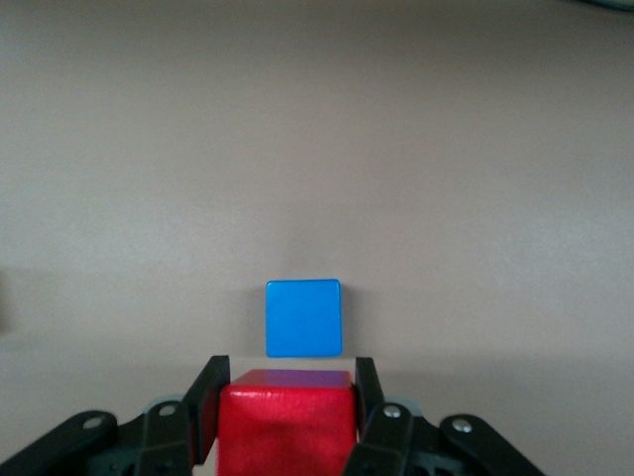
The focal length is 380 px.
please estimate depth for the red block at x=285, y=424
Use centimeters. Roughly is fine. 14 cm
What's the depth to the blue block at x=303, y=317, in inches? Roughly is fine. 10 in
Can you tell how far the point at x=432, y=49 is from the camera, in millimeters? 328 mm
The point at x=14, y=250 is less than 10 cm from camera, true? no
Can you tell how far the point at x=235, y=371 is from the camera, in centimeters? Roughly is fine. 29 cm
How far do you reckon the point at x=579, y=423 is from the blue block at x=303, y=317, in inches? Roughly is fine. 9 in
